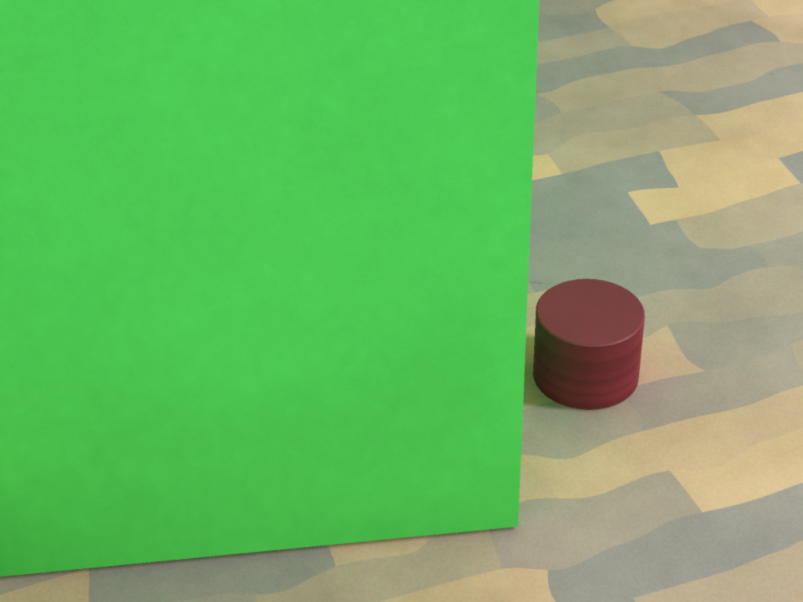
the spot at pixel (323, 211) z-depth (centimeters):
37.9
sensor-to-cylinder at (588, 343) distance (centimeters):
47.7
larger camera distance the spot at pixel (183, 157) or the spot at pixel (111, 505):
spot at pixel (111, 505)
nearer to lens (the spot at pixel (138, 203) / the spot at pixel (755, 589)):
spot at pixel (138, 203)
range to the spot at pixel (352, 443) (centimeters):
42.6
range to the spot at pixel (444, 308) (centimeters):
40.2
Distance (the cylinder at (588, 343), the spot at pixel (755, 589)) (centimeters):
8.7
